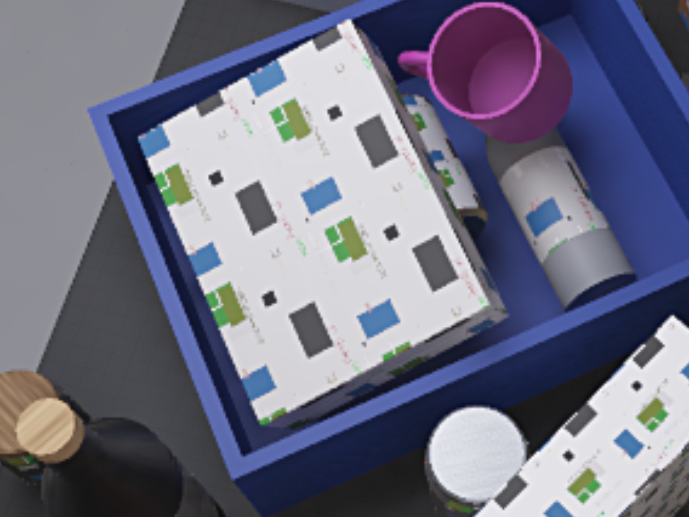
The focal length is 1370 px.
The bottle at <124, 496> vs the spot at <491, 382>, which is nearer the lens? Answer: the bottle at <124, 496>
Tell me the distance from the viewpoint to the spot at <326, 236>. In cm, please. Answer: 93.3 centimeters
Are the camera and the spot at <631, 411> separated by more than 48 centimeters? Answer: yes
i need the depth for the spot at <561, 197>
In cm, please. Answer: 101.0 centimeters
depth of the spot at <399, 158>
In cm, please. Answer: 92.4 centimeters
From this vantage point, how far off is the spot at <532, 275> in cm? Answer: 105.7 centimeters
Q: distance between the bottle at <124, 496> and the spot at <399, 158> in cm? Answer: 28.3 centimeters
